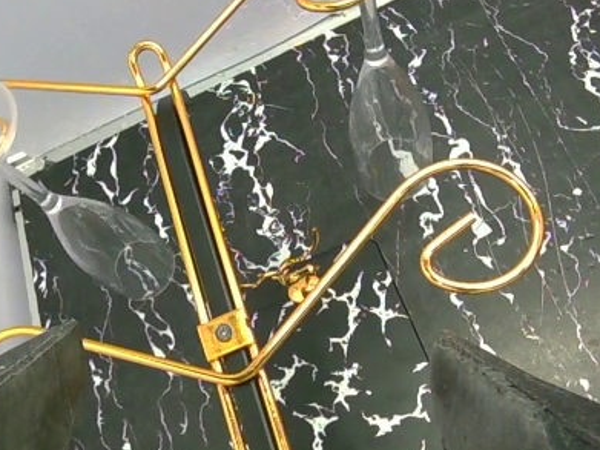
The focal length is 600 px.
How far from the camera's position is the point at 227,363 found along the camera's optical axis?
22.9 cm

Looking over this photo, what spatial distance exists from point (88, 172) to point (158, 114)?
0.384m

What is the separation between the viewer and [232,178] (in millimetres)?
587

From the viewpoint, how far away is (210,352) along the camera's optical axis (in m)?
0.228

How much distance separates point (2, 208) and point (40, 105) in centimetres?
12.7

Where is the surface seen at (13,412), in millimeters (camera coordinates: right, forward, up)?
(-52, 103, -34)

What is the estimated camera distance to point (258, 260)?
549 millimetres

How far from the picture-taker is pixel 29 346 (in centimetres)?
12.1

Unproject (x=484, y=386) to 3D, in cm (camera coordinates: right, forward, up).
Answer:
(3.4, 11.3, -3.0)

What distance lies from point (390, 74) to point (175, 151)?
0.530 ft

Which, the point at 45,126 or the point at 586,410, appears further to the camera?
the point at 45,126

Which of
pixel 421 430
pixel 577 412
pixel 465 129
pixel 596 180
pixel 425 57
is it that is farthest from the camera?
pixel 425 57

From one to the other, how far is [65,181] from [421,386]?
1.400ft

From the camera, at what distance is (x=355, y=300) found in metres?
0.493

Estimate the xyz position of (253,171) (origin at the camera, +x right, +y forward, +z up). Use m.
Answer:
(-0.045, 0.585, 0.051)

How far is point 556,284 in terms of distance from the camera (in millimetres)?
478

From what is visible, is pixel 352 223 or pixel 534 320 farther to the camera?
pixel 352 223

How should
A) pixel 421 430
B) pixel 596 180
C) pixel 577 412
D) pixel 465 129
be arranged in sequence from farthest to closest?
1. pixel 465 129
2. pixel 596 180
3. pixel 421 430
4. pixel 577 412

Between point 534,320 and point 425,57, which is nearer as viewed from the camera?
point 534,320

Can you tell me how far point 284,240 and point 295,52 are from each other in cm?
20.1

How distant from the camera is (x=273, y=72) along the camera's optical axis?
62.0cm

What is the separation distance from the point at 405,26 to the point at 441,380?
516 millimetres

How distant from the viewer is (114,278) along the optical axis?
0.443 metres
